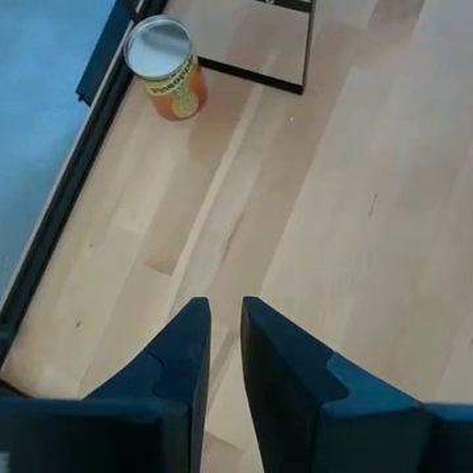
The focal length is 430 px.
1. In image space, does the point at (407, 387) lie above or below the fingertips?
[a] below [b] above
a
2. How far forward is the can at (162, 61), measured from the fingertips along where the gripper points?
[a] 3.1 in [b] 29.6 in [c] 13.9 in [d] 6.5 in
c
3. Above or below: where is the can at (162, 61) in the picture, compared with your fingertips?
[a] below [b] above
b
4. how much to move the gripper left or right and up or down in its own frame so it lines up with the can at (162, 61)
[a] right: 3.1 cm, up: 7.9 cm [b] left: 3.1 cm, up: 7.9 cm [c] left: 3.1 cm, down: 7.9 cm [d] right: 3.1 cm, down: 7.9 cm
b
